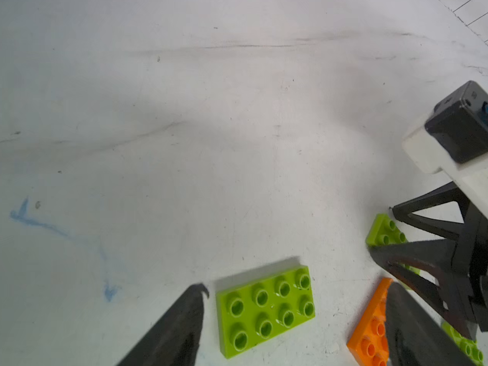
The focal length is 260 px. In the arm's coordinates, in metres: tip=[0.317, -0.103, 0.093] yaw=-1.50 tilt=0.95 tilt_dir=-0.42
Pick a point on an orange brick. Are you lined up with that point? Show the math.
Orange brick: at (368, 343)
Going straight down, the gripper lands at: (209, 271)
Offset right in the picture ≈ 0.119 m
Offset up in the picture ≈ -0.051 m
Picture right, in the arm's axes = (cos(yaw), sin(yaw)) = (cos(-1.50), sin(-1.50)) = (0.071, -0.997)
Picture up, in the arm's axes = (-sin(yaw), cos(yaw)) = (0.997, 0.071)
Move = offset right · picture right + offset up · picture up = 0.119 · (0.071, -0.997) + (-0.051) · (0.997, 0.071) = (-0.042, -0.122) m
New position = tip + move = (0.317, -0.103) + (-0.042, -0.122) = (0.275, -0.225) m
Length of the move = √((-0.042)² + (-0.122)²) = 0.129 m
Lined up (within 0.02 m)? 0.129 ≥ 0.02, so no
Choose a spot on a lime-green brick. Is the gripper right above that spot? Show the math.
Lime-green brick: at (262, 308)
Going straight down, the gripper lands at: (209, 271)
Offset right in the picture ≈ 0.032 m
Offset up in the picture ≈ -0.019 m
Picture right, in the arm's axes = (cos(yaw), sin(yaw)) = (cos(-1.50), sin(-1.50)) = (0.071, -0.997)
Picture up, in the arm's axes = (-sin(yaw), cos(yaw)) = (0.997, 0.071)
Move = offset right · picture right + offset up · picture up = 0.032 · (0.071, -0.997) + (-0.019) · (0.997, 0.071) = (-0.017, -0.033) m
New position = tip + move = (0.317, -0.103) + (-0.017, -0.033) = (0.300, -0.136) m
Length of the move = √((-0.017)² + (-0.033)²) = 0.037 m
Lined up (within 0.02 m)? 0.037 ≥ 0.02, so no
